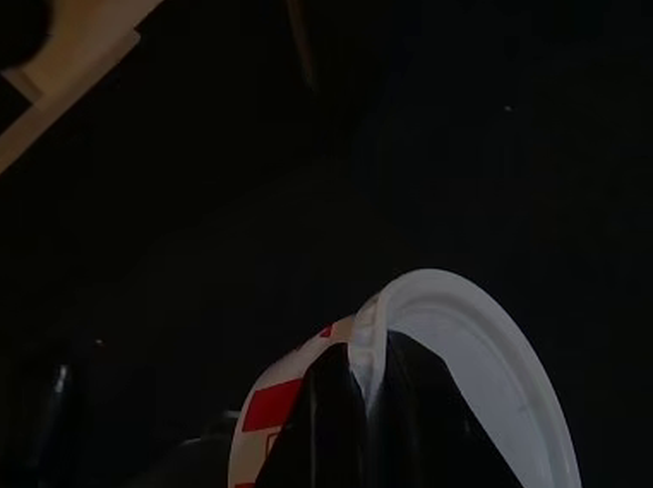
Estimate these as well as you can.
[request] How far is the surface at column 84, row 40 to the surface at column 611, row 202, in inches? Tell me briefly.
[reply] Best guess: 17.4 inches.
[request] I'd like the distance from the camera to the surface at column 84, row 40. (in inches) Tell me briefly.
[reply] Maybe 22.9 inches.
[request] Now find how far the surface at column 38, row 447 is from the surface at column 86, row 370. (in inches) Answer in a sentence.
[reply] It's about 2.6 inches.
[request] Depth reading at the surface at column 86, row 370, in inches? Answer in a sentence.
[reply] I'd estimate 21.6 inches.
[request] Are the camera and the surface at column 38, row 447 less than 50 inches apart?
[reply] Yes
[request] Between the surface at column 427, row 120 and the surface at column 393, row 48, how far is it, in inches? Answer in a sentence.
[reply] They're about 2.6 inches apart.
[request] What distance separates the surface at column 611, row 202 from the camera, in inches? Answer in a sentence.
[reply] That's 20.2 inches.
